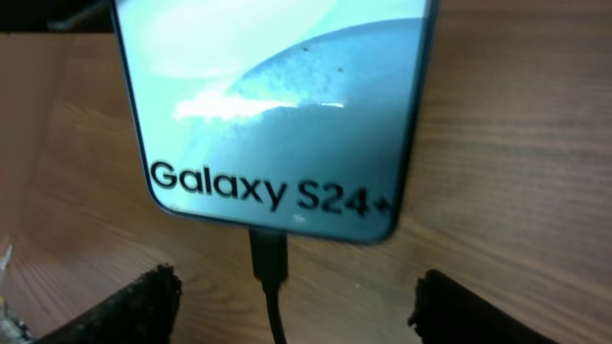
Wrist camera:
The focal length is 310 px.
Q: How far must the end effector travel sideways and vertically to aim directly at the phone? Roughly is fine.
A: left by 1 cm; up by 6 cm
